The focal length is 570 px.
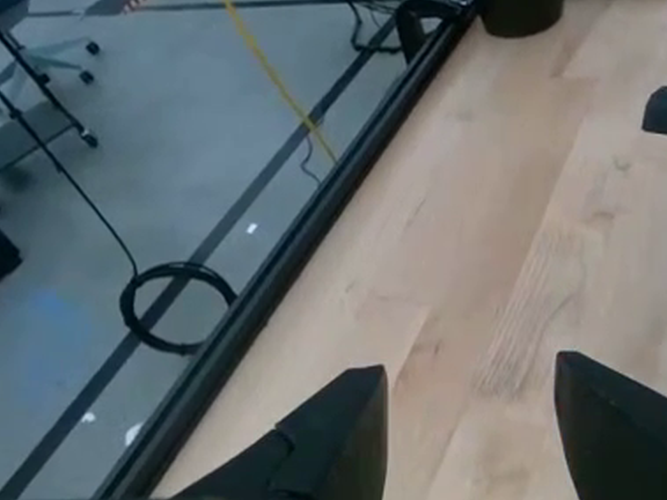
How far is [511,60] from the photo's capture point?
0.53 metres

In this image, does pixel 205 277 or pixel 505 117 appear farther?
pixel 205 277

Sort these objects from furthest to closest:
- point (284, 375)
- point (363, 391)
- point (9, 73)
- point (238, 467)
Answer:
point (9, 73), point (284, 375), point (363, 391), point (238, 467)

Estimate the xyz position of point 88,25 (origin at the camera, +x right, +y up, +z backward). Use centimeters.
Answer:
(-149.8, 139.0, -381.7)

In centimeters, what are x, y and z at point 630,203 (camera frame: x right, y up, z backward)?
(20.4, 3.3, -36.9)

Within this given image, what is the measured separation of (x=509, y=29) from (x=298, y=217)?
0.30 meters

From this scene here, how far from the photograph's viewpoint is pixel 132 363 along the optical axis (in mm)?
1649

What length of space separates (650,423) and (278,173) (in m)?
2.00

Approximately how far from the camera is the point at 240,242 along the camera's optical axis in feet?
6.06

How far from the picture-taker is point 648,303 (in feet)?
1.03

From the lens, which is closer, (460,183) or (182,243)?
(460,183)

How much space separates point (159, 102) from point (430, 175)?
2.49 meters

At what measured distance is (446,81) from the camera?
54.6cm

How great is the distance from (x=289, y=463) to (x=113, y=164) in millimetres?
2590

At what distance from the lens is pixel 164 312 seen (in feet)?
5.68

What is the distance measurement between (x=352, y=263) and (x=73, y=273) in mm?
1853

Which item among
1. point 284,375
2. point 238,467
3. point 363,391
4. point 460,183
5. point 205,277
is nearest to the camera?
point 238,467

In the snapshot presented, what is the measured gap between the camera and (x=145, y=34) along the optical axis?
11.193 ft

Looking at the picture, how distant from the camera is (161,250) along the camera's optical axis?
1962mm

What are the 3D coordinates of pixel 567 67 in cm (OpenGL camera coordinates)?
(21.2, 16.6, -49.8)

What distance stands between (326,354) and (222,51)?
276.6 centimetres

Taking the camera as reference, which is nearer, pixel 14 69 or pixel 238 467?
pixel 238 467

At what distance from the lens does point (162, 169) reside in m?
2.31
